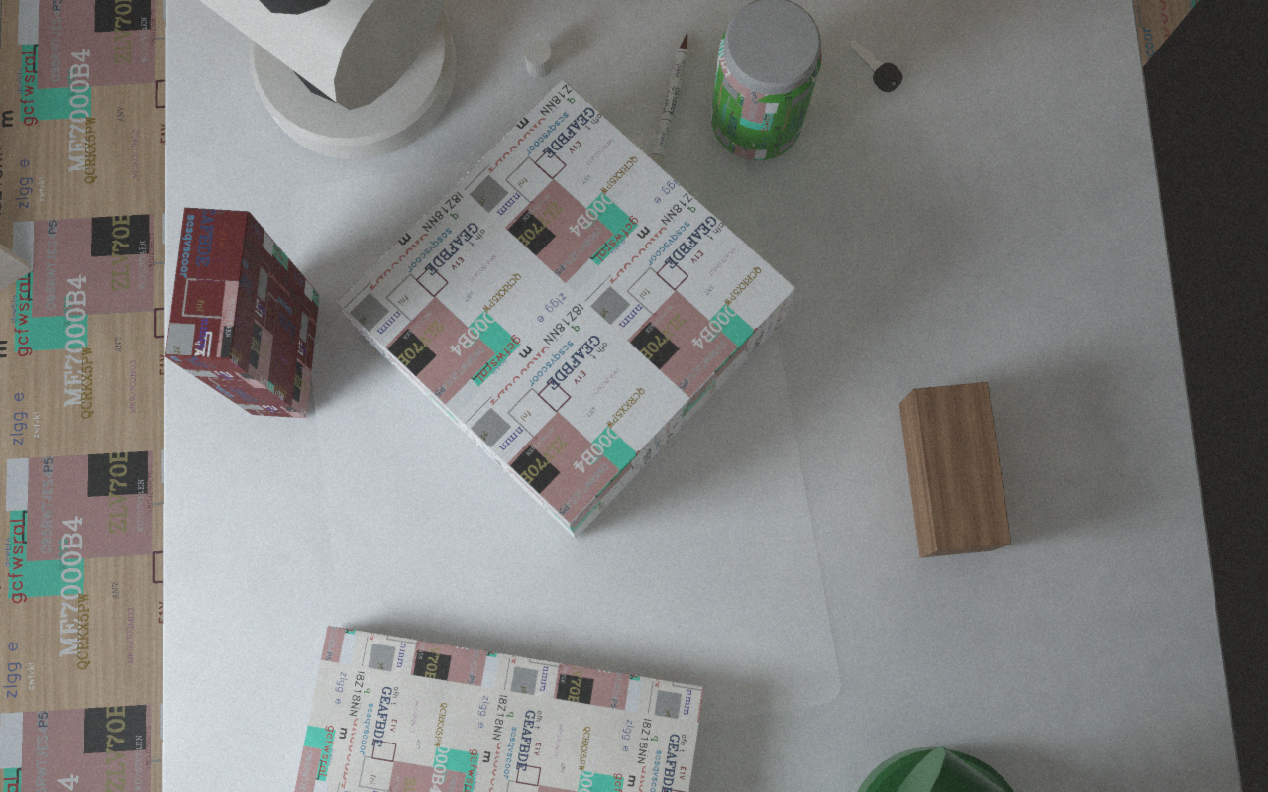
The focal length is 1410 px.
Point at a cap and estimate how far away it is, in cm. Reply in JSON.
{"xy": [538, 58], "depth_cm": 98.3}
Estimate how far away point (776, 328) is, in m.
0.967
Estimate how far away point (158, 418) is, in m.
1.717
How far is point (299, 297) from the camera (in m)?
0.920
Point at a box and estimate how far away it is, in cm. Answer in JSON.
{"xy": [242, 314], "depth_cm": 79.6}
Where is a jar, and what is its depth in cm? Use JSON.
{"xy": [765, 78], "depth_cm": 86.7}
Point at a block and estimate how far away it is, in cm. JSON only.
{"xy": [954, 470], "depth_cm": 89.6}
